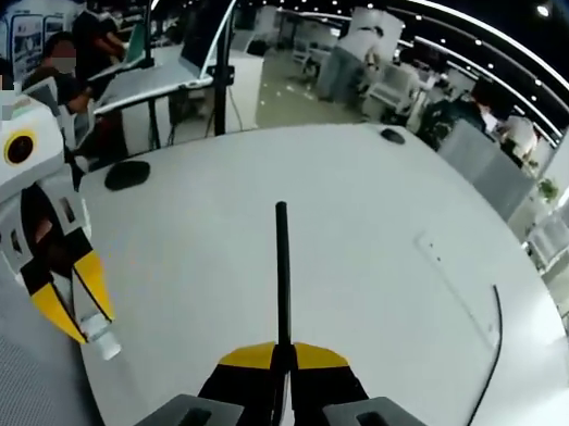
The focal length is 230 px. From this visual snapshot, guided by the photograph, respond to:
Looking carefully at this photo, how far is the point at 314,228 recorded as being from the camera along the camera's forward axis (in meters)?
0.375

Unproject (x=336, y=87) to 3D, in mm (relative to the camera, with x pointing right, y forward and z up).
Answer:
(769, 2955, 1849)

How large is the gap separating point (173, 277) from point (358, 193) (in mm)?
382

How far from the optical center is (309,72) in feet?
12.359

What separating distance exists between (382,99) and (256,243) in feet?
8.882

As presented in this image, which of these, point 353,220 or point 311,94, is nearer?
point 353,220

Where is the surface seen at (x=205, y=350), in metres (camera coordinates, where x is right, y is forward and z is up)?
(-0.089, 0.214, -0.153)

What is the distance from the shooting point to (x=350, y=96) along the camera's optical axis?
3.005 meters

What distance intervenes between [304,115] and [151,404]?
2.914 metres

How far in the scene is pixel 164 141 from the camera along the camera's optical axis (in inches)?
66.55

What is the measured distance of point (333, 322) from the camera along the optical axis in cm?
26.7

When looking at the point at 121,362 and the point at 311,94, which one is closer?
the point at 121,362

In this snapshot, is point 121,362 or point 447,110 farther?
point 447,110

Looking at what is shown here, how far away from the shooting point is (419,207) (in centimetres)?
48.9

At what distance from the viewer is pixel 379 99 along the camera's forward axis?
7.710 feet

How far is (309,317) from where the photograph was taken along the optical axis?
0.875ft

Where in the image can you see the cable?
[283, 267]

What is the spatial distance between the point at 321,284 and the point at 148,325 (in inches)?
9.24
